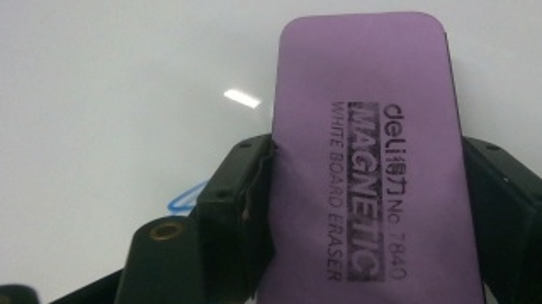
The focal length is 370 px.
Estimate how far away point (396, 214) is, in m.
0.08
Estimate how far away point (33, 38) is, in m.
0.16
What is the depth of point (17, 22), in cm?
16.5
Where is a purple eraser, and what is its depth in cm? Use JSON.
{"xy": [371, 286], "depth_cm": 7.6}
